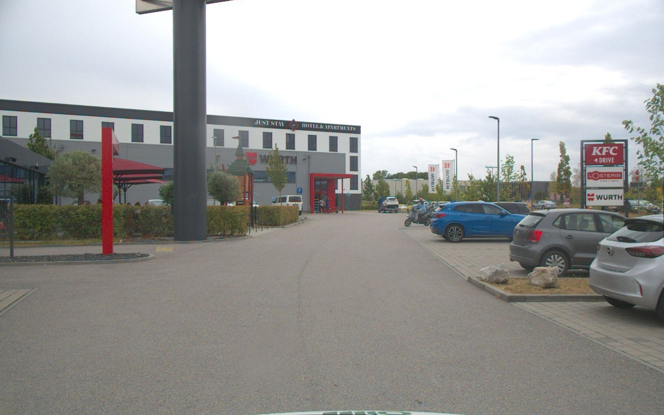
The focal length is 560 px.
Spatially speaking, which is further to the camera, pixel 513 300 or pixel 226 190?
pixel 226 190

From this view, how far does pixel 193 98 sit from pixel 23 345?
15742 millimetres

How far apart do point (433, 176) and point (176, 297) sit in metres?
72.8

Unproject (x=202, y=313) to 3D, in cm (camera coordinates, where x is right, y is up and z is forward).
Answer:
(-191, -148, 791)

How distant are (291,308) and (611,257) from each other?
15.4 feet

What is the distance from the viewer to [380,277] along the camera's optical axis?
11838 millimetres

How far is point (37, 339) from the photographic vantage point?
629 centimetres

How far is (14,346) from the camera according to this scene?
19.8 ft

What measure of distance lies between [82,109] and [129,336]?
8218 cm

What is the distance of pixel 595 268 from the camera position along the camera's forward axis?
8.37 metres

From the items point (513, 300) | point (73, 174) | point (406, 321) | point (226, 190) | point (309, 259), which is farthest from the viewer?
point (226, 190)

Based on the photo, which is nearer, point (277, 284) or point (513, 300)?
point (513, 300)

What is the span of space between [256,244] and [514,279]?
34.4 ft

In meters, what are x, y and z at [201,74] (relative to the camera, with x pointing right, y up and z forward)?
(-5.08, 4.63, 20.89)

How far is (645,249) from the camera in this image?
740cm

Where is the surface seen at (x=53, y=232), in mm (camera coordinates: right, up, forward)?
(-9933, -964, 19524)

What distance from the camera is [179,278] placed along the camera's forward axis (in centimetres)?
1133

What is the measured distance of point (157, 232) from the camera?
22.0m

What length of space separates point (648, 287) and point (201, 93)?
17121 millimetres

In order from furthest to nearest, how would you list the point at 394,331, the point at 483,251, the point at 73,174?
the point at 73,174
the point at 483,251
the point at 394,331

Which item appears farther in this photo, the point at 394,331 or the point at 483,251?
the point at 483,251

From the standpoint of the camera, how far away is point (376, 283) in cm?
1093

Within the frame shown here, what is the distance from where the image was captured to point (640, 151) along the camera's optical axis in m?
20.8
